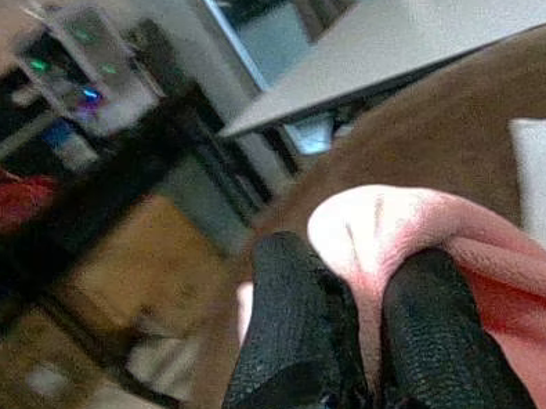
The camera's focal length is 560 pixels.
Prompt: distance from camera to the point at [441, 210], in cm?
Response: That's 9.0cm.

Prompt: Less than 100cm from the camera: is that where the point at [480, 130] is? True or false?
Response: True.

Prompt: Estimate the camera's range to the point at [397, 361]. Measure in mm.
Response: I'd say 66mm.

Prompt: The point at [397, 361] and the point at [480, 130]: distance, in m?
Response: Looks like 0.581m.

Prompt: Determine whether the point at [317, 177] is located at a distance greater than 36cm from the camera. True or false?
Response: True.

